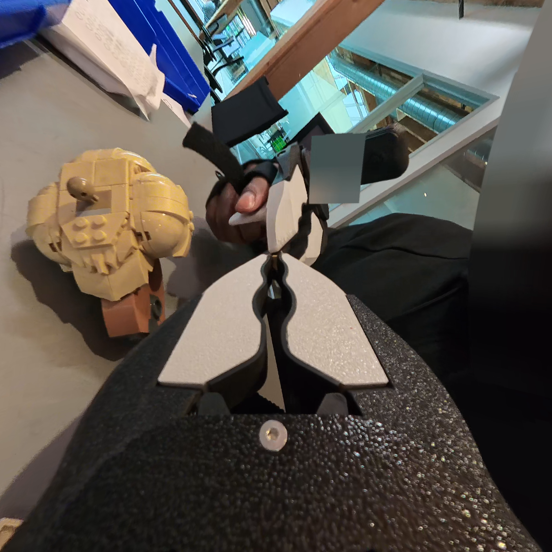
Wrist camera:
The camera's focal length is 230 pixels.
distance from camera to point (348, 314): 85 mm
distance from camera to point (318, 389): 66 mm
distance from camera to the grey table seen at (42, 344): 113 mm
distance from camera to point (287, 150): 188 mm
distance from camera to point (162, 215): 122 mm
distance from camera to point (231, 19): 4159 mm
